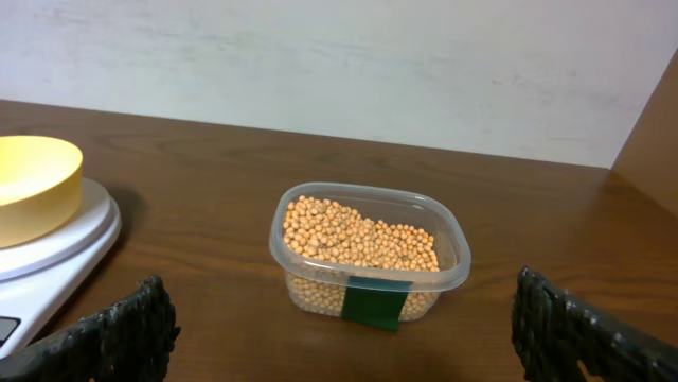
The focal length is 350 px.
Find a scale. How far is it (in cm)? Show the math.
Pixel: (48, 264)
Opposite edges: (19, 244), (73, 291)
Apparent span = sqrt((73 - 19)**2 + (291 - 244)**2) = 72 px
True span ~ 5.5 cm
Depth = focal length * true span / apparent span = 350 * 5.5 / 72 = 26.7 cm
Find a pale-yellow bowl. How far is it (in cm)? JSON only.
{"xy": [40, 159], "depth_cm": 31.4}
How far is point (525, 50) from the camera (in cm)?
55.8
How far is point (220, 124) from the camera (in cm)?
59.9
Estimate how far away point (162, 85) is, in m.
0.560
